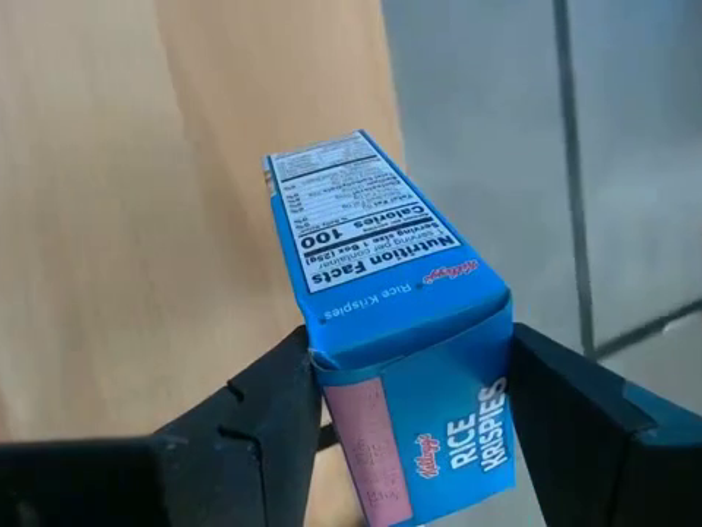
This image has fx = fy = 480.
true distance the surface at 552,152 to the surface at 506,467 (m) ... 1.7
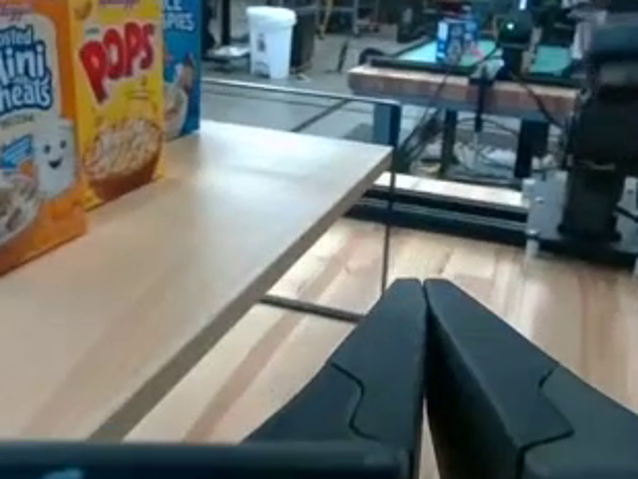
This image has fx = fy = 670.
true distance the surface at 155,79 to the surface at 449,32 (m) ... 1.8
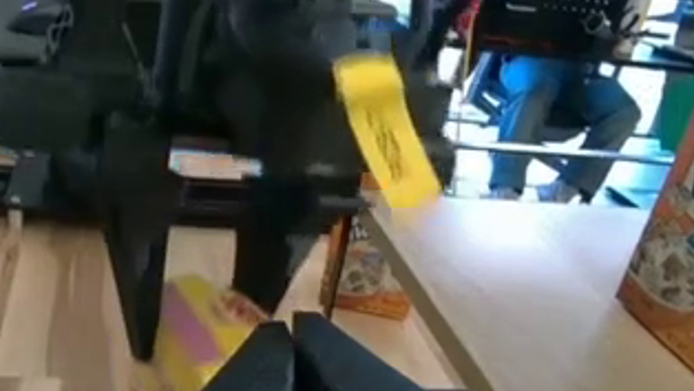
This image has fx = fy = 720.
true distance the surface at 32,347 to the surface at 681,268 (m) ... 0.4
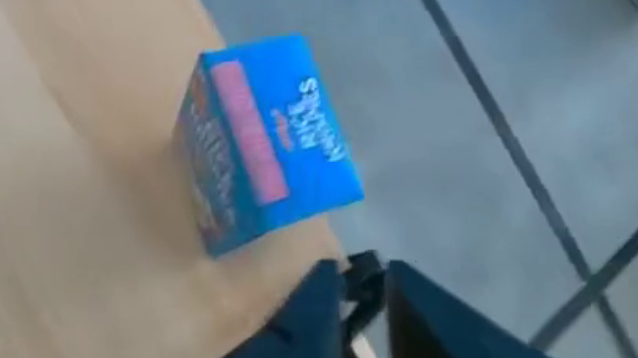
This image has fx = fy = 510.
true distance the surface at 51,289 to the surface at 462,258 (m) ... 1.5
